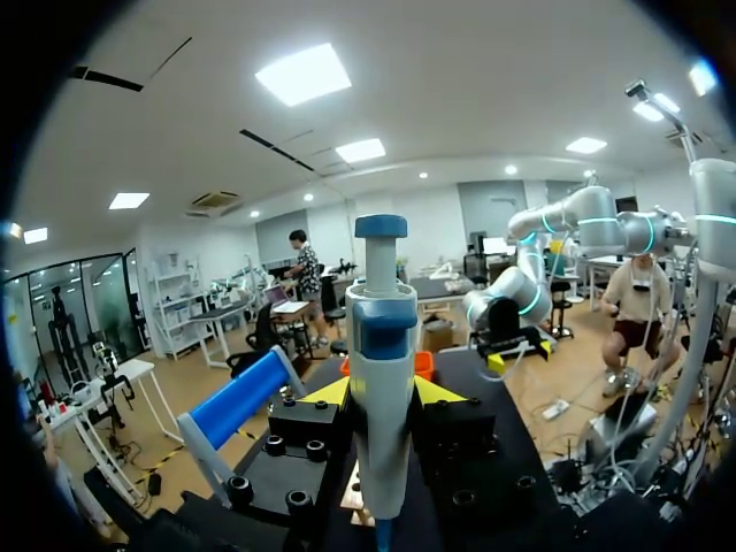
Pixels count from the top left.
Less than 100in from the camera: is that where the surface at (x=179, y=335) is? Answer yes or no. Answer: No
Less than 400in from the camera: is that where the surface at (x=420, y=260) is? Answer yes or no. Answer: Yes
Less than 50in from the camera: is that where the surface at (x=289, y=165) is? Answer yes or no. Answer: No
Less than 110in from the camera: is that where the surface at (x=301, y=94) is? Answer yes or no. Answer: Yes
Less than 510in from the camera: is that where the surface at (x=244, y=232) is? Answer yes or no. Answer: Yes
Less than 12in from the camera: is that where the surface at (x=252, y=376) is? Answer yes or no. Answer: No
